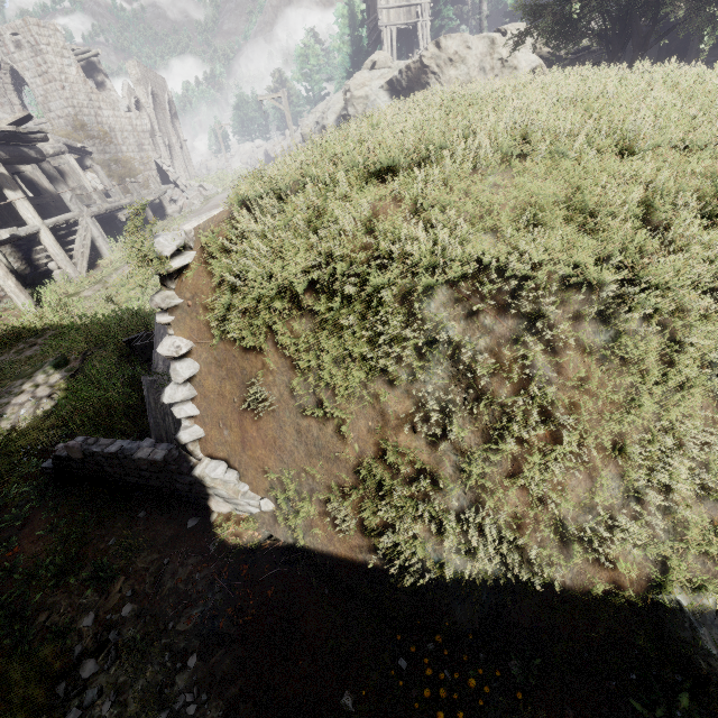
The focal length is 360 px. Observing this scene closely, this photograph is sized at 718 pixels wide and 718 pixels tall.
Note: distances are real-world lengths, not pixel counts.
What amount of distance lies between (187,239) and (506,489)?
146 inches

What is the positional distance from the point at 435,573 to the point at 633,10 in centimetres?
1527

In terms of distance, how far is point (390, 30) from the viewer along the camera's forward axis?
2419cm

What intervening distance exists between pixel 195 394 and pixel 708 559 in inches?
179

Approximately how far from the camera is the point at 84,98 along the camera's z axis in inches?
880

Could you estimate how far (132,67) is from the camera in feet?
93.3

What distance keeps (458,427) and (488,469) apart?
0.40m

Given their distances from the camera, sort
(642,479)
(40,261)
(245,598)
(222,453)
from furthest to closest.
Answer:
1. (40,261)
2. (222,453)
3. (245,598)
4. (642,479)

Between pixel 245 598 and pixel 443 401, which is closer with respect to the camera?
pixel 443 401

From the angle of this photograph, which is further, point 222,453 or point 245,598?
point 222,453

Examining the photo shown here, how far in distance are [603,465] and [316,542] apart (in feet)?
8.79

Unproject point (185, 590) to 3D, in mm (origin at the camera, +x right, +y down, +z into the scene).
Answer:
(-1783, 2383, 3693)

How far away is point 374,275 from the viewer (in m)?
2.72

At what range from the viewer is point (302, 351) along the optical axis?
132 inches

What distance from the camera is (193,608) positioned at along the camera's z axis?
3549mm

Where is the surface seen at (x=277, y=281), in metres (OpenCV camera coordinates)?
(-0.69, -0.66, 3.05)

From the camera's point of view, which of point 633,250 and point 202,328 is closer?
point 633,250

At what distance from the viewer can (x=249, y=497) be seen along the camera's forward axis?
4066mm

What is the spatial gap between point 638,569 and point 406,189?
10.8 feet

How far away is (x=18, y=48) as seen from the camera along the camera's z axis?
2042 centimetres

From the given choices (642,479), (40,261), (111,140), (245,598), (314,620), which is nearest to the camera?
(642,479)

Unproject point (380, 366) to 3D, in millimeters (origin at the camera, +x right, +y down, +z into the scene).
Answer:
(178, 59, 2926)

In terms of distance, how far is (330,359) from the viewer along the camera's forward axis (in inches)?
124
